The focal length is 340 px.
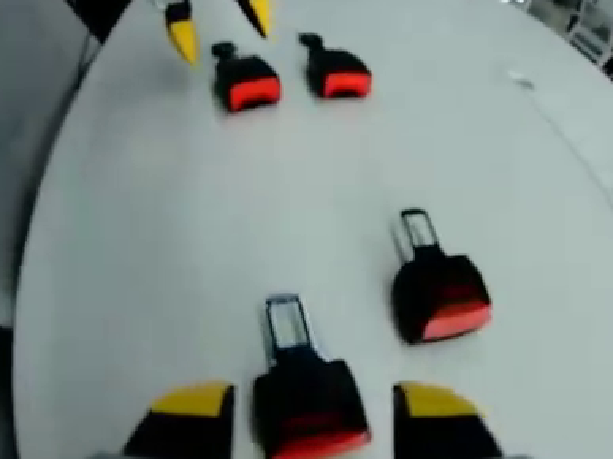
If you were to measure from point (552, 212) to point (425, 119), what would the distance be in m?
0.157

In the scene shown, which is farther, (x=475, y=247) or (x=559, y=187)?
(x=559, y=187)

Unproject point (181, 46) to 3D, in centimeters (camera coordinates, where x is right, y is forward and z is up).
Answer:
(-11.1, 25.6, 16.7)

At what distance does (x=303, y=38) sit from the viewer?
0.378m

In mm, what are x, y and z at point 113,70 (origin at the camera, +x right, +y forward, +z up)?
(-241, 339, 206)

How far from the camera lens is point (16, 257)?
0.205 metres

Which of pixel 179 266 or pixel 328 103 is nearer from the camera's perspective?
pixel 179 266

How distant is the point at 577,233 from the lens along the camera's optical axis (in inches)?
9.76

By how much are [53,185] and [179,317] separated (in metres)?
0.179

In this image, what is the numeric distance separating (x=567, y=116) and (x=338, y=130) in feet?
1.332

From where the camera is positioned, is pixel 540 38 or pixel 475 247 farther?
pixel 540 38

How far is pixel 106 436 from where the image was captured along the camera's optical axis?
13.5 centimetres

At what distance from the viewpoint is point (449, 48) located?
43.6 cm

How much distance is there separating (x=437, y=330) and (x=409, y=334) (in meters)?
0.017

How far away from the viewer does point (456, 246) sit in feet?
0.740

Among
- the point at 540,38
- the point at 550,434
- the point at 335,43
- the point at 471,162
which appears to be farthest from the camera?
the point at 540,38

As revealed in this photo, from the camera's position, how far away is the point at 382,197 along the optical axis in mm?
245

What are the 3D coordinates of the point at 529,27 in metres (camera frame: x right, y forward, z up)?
(0.655, 0.680, 0.595)

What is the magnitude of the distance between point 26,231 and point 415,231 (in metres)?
0.329

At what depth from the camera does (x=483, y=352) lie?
0.596 feet

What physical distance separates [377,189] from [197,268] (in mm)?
142

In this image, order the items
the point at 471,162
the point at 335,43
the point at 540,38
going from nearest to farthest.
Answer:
the point at 471,162, the point at 335,43, the point at 540,38

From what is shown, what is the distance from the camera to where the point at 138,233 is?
21.0cm
